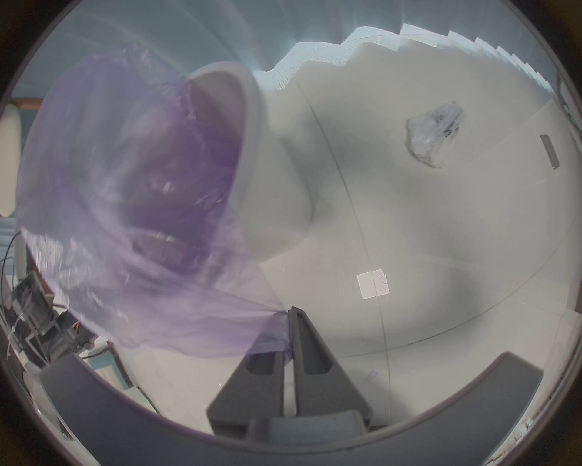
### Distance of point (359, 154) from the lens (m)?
Looks like 0.254 m.

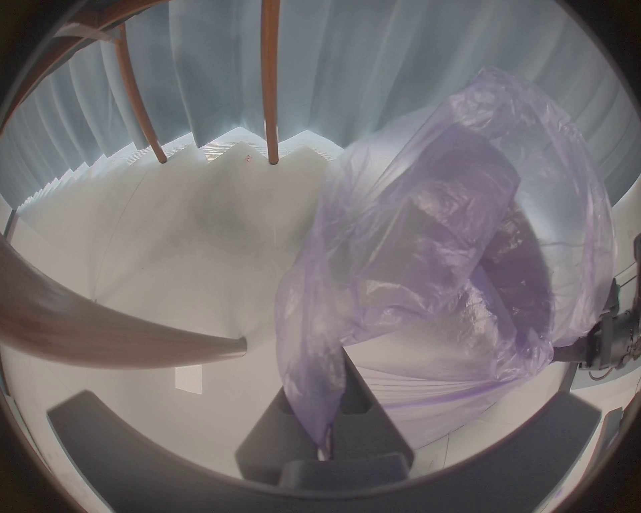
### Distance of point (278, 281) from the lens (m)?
Looks like 0.290 m.

